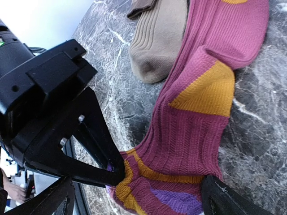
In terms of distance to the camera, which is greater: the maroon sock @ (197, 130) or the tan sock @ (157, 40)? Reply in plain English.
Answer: Depth comparison of the maroon sock @ (197, 130) and the tan sock @ (157, 40): the farther is the tan sock.
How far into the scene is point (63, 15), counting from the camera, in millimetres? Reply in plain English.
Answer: From where the picture was taken, point (63, 15) is about 446 millimetres away.
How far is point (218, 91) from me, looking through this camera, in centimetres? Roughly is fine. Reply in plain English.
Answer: From where the picture was taken, point (218, 91) is about 9 centimetres away.
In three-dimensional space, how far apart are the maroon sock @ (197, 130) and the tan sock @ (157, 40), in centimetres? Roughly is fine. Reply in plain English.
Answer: Measured in 3D, the distance from the maroon sock @ (197, 130) to the tan sock @ (157, 40) is 11 centimetres.
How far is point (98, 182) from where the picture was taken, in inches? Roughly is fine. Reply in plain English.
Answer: The camera sees point (98, 182) at a depth of 4 inches.
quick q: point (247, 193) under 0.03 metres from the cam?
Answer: No
